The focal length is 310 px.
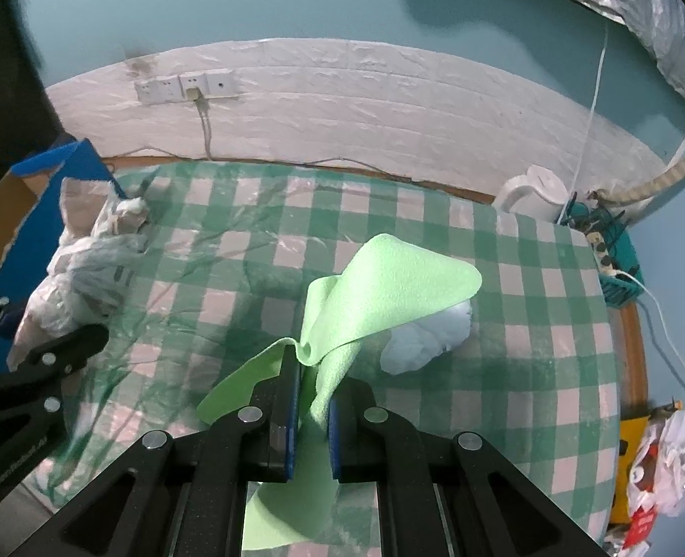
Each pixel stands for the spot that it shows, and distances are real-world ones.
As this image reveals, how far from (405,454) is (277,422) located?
0.034 meters

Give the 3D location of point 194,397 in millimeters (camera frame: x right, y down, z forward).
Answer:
(-121, 100, 222)

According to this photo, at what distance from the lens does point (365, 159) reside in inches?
31.60

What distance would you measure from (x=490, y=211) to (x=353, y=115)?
1.679ft

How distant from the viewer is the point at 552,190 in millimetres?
557

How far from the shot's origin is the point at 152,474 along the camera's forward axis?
0.048 m

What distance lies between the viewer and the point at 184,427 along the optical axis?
0.207 metres

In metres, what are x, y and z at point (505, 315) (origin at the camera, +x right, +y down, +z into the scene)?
(0.166, 0.037, 0.281)

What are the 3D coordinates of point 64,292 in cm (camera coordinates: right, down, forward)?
(-13.0, 0.7, 10.1)

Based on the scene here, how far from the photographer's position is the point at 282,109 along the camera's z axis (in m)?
0.696

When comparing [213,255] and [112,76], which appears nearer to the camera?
[213,255]

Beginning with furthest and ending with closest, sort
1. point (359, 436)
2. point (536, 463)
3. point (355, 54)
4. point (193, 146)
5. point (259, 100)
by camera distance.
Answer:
point (193, 146)
point (259, 100)
point (355, 54)
point (536, 463)
point (359, 436)

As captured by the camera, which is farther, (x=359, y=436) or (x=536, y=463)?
(x=536, y=463)

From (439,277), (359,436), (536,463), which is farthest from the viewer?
(536,463)

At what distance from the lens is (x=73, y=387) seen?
0.189 m

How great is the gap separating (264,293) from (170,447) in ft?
0.730

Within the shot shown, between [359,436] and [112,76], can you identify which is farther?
[112,76]

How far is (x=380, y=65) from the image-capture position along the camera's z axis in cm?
56.0

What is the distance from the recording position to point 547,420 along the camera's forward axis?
0.224 meters

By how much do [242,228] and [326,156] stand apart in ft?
1.926

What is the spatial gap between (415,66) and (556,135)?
0.402 metres

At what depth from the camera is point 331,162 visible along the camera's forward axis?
827 millimetres

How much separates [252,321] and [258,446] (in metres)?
0.204
